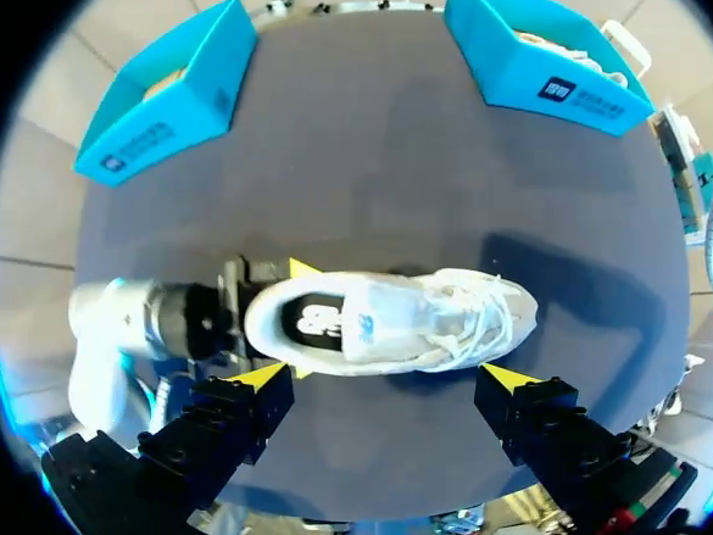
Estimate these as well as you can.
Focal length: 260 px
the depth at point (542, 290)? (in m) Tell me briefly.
From the viewpoint of this photo, point (542, 290) is 0.272 metres away.
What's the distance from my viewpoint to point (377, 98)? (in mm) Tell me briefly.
The distance from the camera to point (377, 98) is 318 millimetres.
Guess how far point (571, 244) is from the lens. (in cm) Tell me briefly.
The distance between the lens and point (571, 244) is 27.3 centimetres.
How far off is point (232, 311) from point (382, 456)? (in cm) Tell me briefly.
Between point (382, 456) and point (232, 311), the distance is 25.8 centimetres.
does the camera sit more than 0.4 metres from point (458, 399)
no
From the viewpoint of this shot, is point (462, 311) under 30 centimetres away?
yes
